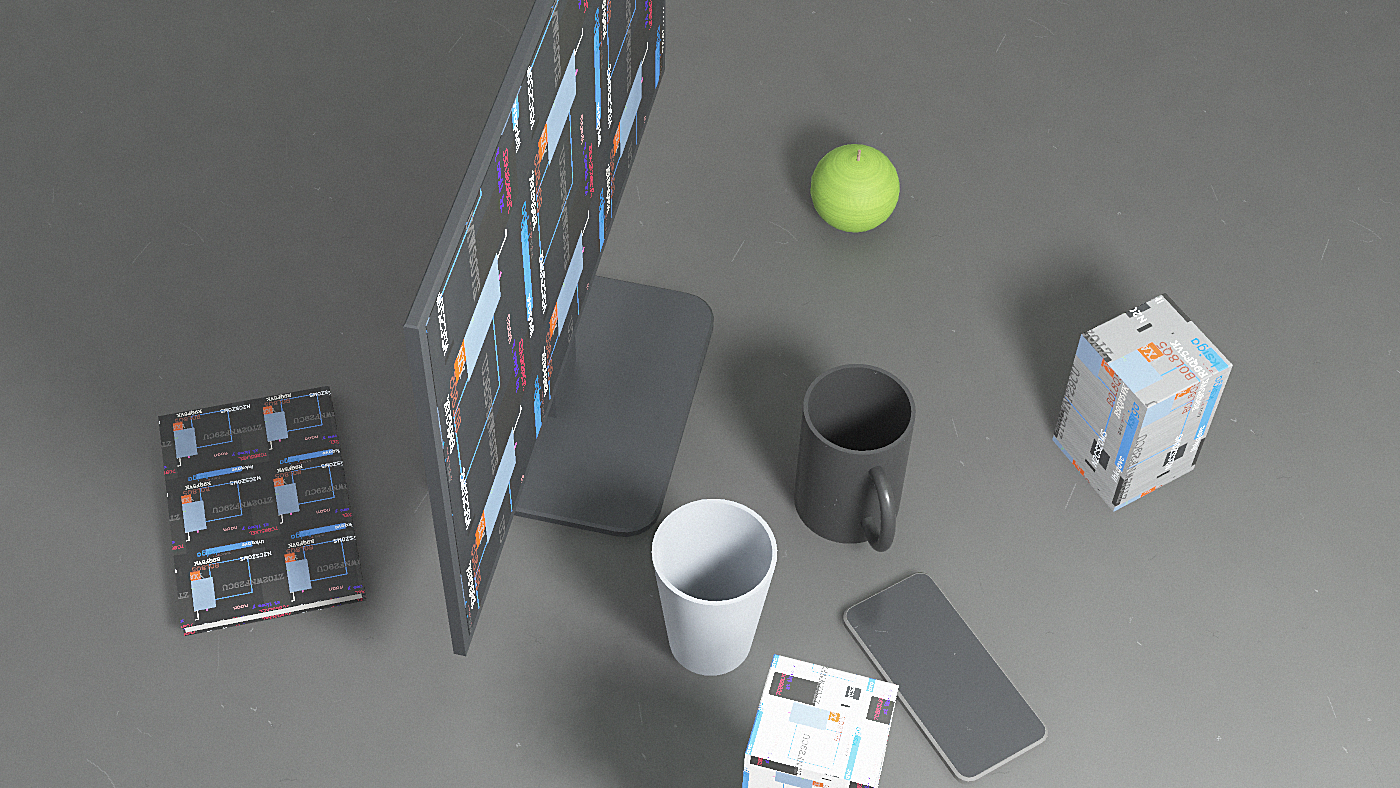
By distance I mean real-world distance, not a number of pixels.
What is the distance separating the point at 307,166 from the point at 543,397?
38.6cm

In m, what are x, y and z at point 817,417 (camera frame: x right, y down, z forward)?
(0.081, 0.016, 1.410)

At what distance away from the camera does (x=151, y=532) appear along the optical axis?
1.42 meters

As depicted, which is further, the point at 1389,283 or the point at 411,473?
the point at 1389,283

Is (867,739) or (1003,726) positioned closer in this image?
(867,739)

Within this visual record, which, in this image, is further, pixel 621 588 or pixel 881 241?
pixel 881 241

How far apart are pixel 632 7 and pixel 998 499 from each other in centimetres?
42.9

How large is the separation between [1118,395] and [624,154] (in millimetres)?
393

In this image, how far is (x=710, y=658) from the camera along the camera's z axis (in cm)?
133.7

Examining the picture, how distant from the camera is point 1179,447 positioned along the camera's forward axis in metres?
1.42

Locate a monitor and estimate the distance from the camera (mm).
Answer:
[532,304], 1266 mm

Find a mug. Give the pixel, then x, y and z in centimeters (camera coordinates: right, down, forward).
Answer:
[853,479], at (10.2, 5.7, 136.2)

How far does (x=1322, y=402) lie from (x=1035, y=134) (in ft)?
1.07

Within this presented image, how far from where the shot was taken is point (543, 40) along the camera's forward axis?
3.794 ft

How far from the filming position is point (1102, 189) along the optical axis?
1.63 m

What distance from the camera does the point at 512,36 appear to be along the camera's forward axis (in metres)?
1.72

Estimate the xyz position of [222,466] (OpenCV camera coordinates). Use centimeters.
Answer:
(-33.6, 5.1, 144.0)

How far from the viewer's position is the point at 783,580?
1.41m

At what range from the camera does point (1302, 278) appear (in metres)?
1.58
